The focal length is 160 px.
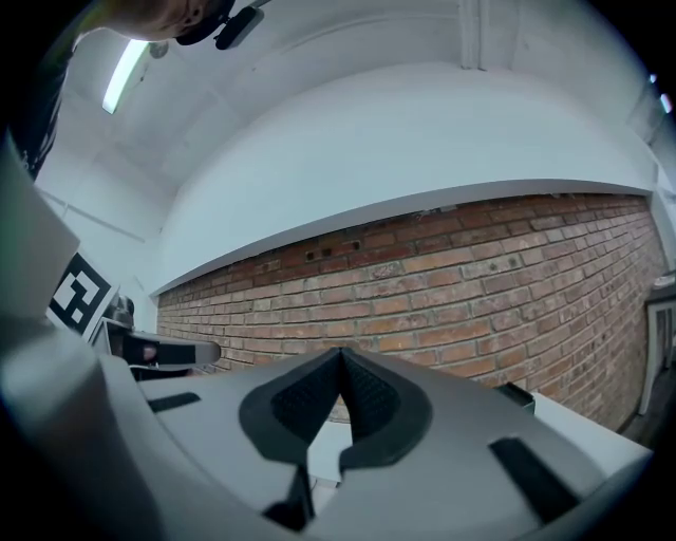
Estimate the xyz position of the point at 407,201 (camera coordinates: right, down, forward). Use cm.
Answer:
(20.4, -21.1, 44.3)

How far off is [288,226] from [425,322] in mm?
547

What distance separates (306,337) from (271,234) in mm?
403

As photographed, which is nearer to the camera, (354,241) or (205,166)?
(354,241)

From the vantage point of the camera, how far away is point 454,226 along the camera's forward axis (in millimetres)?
479

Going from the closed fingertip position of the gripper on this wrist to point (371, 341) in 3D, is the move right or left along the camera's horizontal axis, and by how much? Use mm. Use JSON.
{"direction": "right", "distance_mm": 106}

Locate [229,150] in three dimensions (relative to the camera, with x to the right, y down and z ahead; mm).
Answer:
(-880, -956, 942)

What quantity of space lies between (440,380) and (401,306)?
45.0 cm

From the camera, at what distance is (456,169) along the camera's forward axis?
38.1cm

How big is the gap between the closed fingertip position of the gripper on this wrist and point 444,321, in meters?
0.460

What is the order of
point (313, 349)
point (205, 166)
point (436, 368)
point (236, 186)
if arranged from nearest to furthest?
point (436, 368), point (313, 349), point (236, 186), point (205, 166)

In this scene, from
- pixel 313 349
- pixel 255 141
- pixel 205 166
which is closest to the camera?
pixel 313 349

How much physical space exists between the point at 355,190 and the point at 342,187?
0.161 feet

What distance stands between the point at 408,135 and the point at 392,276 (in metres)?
0.539

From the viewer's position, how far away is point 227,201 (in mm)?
730

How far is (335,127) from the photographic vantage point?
0.600 meters

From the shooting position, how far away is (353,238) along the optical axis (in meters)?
0.601

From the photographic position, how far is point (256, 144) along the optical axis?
818mm

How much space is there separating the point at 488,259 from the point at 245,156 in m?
1.354

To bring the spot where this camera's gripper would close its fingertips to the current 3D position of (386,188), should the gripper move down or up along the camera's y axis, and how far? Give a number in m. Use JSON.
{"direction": "up", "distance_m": 0.302}

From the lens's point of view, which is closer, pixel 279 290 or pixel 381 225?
pixel 381 225

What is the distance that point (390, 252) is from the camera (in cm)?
53.8

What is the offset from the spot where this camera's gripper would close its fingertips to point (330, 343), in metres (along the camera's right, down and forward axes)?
(-0.028, 0.201, 0.415)

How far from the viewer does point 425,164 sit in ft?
1.381

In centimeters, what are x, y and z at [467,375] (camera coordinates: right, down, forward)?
(37.9, 31.4, 34.9)

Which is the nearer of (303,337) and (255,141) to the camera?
(303,337)

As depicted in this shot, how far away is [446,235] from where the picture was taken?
1.587 feet
